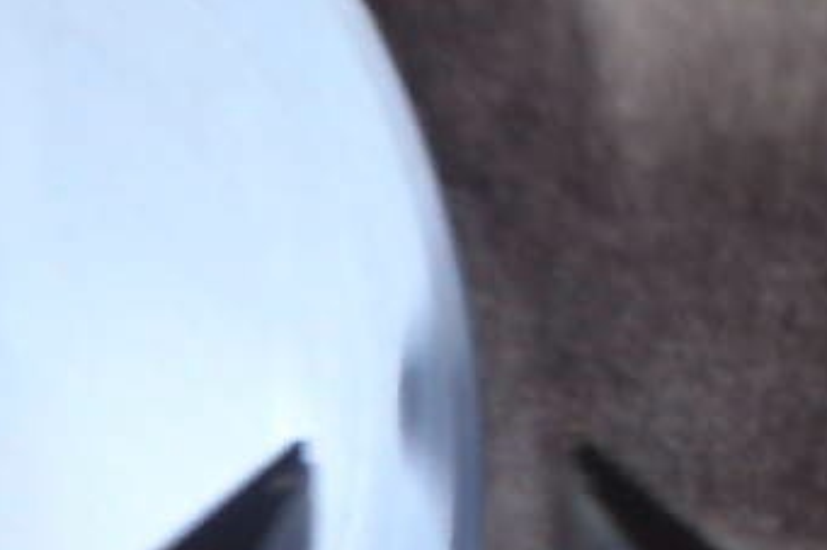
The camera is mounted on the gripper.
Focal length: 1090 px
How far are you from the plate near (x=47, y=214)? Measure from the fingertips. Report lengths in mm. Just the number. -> 86
